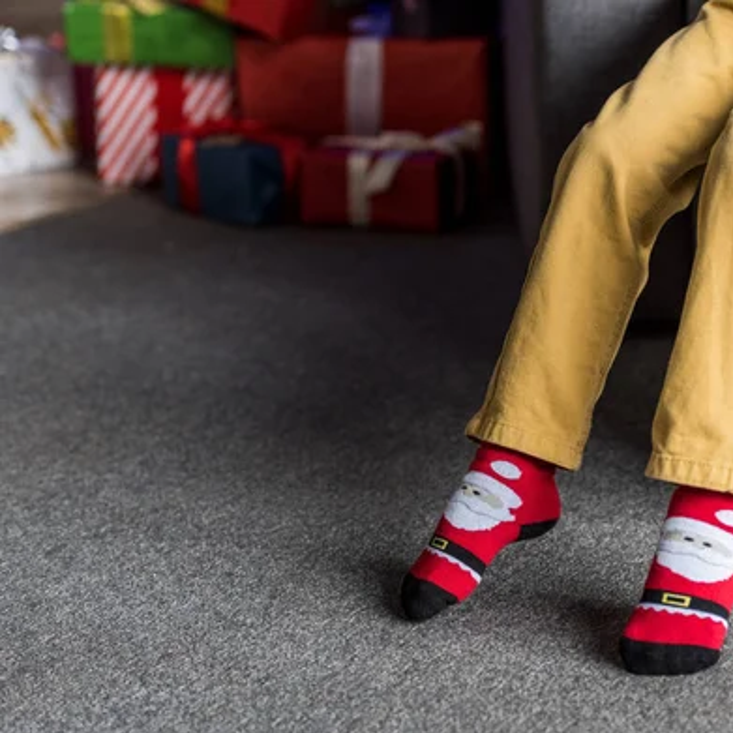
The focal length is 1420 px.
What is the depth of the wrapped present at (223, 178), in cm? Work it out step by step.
Endpoints: (160, 171), (298, 171)
Actual span ~ 23.7 cm
Span in the image = 298 - 160 = 138 px
Depth = focal length * actual span / span in the image = 1420 * 23.7 / 138 = 243.9 cm
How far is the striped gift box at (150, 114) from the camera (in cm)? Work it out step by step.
Endpoints: (94, 105), (232, 105)
Actual span ~ 26.3 cm
Span in the image = 232 - 94 = 138 px
Depth = focal length * actual span / span in the image = 1420 * 26.3 / 138 = 270.6 cm
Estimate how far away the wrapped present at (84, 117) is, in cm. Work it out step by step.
Endpoints: (83, 64), (88, 169)
Actual span ~ 21.9 cm
Span in the image = sqrt((88 - 83)**2 + (169 - 64)**2) = 105 px
Depth = focal length * actual span / span in the image = 1420 * 21.9 / 105 = 296.2 cm
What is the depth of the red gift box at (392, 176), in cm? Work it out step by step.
Endpoints: (299, 179), (479, 179)
Actual span ~ 30.5 cm
Span in the image = 479 - 299 = 180 px
Depth = focal length * actual span / span in the image = 1420 * 30.5 / 180 = 240.6 cm
